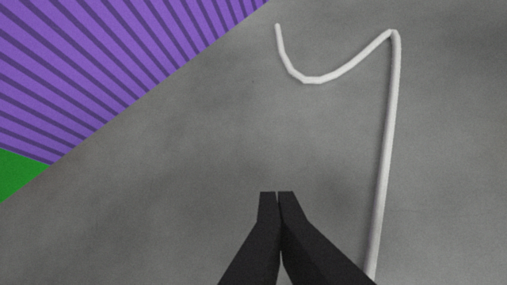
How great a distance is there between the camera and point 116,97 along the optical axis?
0.574 meters

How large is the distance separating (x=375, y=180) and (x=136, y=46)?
55.8 centimetres

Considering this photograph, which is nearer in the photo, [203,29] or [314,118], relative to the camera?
[314,118]

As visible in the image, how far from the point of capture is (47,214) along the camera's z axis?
0.198 metres

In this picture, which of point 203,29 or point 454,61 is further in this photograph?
point 203,29

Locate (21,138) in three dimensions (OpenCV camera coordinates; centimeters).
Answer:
(-49.7, -0.9, 51.0)

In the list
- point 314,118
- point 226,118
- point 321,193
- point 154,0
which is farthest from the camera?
point 154,0

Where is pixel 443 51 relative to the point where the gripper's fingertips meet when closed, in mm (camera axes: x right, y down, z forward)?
(122, -96, 53)

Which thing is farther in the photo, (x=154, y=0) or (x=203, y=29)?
(x=203, y=29)

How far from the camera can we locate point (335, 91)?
0.175 meters

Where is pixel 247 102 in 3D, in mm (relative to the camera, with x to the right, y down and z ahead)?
(-5, -32, 193)

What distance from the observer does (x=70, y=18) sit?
43.0cm

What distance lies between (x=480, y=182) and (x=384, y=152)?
1.88 inches

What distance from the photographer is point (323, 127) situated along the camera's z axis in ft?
0.543

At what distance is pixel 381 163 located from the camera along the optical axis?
5.51 inches

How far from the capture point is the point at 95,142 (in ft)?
0.723

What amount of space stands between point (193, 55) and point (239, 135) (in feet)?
1.682

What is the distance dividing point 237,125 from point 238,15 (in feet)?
1.767

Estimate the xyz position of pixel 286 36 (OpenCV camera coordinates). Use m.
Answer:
(0.030, -0.095, 0.214)

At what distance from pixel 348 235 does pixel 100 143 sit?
0.217 metres

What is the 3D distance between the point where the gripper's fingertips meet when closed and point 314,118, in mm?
82

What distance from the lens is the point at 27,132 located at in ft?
1.672

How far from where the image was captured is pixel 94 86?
0.528 meters

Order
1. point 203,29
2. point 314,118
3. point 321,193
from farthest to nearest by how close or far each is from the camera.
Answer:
point 203,29
point 314,118
point 321,193

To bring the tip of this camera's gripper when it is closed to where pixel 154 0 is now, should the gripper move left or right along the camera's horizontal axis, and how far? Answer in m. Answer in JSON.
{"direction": "left", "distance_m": 0.214}

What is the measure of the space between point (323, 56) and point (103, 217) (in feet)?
0.701
